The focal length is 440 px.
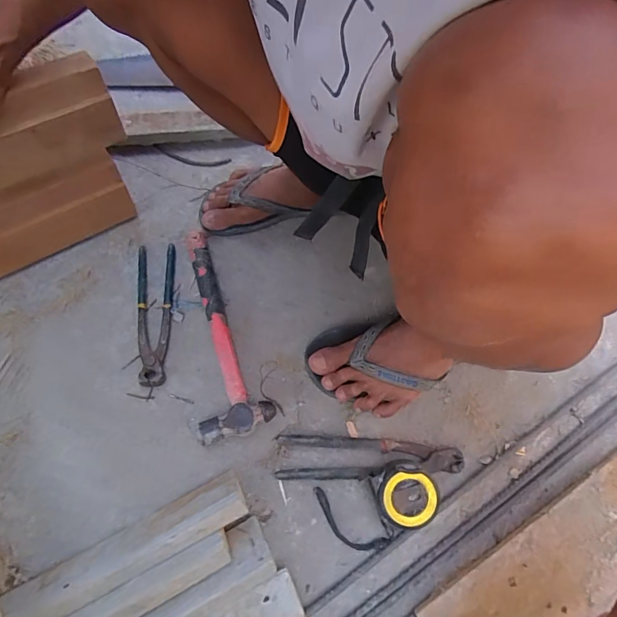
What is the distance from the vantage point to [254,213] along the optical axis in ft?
2.20

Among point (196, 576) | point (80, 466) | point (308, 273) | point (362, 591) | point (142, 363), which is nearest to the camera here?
point (196, 576)

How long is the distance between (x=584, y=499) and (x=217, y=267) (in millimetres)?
548

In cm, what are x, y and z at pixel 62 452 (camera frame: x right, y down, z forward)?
(-29.8, 17.4, 53.7)

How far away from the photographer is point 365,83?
8.95 inches

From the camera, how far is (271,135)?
447mm

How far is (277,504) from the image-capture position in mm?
515

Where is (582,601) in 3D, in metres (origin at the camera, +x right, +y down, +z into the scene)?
(0.283, 0.302, 0.459)

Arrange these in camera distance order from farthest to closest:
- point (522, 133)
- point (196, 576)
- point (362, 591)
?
1. point (362, 591)
2. point (196, 576)
3. point (522, 133)

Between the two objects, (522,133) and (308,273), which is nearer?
(522,133)

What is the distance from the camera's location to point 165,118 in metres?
0.75

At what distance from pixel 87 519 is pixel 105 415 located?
0.386 ft

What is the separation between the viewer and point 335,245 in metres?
0.68

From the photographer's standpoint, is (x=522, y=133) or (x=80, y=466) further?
(x=80, y=466)

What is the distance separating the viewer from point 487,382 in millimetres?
592

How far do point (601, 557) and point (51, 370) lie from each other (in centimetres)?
68.5

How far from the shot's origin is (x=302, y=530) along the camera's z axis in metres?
0.50

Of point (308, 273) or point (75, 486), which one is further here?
point (308, 273)

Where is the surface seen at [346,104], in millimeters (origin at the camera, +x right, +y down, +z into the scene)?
(22, -115, 249)

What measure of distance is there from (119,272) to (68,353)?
0.14m

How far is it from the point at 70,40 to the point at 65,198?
518mm

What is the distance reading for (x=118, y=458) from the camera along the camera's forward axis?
0.54 m

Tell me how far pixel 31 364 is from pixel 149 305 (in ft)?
0.55
